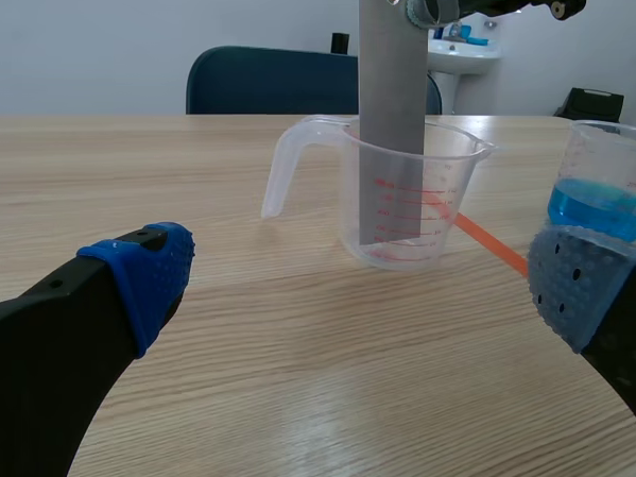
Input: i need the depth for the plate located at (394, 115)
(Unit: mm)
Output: Approx. 256 mm.
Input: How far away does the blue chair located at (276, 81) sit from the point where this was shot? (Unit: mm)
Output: Approx. 697 mm.
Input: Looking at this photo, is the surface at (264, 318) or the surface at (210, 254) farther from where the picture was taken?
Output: The surface at (210, 254).
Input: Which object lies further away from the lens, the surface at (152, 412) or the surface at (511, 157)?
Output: The surface at (511, 157).
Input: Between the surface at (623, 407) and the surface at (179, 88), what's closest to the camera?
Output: The surface at (623, 407).
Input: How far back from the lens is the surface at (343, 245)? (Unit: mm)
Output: Approx. 312 mm.
